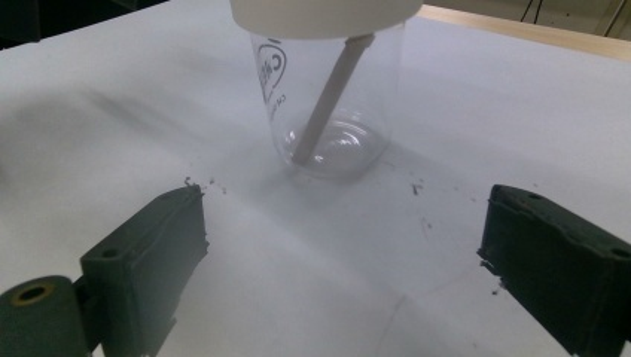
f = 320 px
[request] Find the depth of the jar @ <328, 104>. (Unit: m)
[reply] 0.153 m.
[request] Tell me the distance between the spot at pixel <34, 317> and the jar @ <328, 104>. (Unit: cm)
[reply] 12.7 cm.
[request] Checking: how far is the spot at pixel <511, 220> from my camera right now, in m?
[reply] 0.082 m.
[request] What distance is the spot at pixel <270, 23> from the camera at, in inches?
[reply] 5.0 in.
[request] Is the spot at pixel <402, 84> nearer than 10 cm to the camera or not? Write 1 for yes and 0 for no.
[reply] 0
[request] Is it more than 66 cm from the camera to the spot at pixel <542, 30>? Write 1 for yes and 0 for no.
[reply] 0
